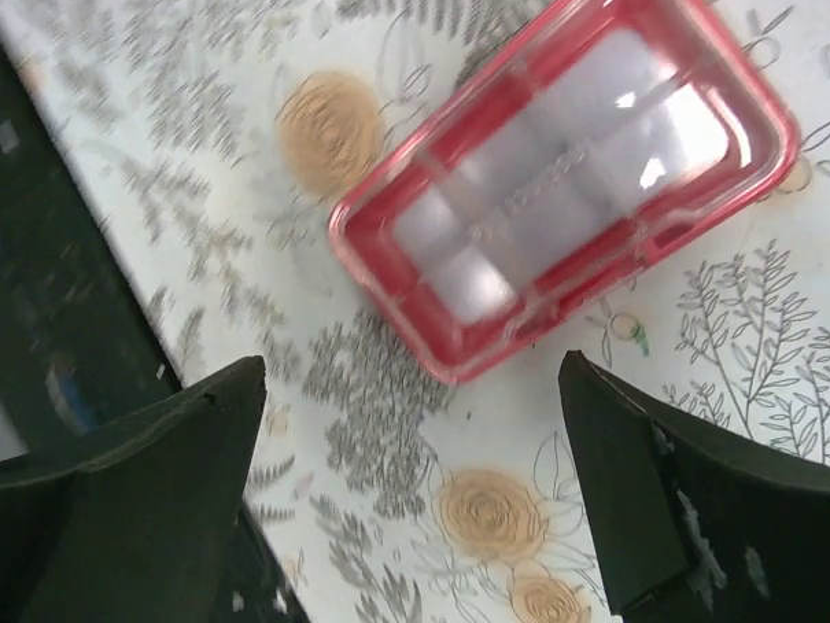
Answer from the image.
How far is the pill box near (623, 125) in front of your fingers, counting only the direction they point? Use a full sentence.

For the fingertips to be even with the pill box near (623, 125), the arm must advance 52 millimetres.

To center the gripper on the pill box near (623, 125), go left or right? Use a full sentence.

To reach the pill box near (623, 125), the hand has to go right.

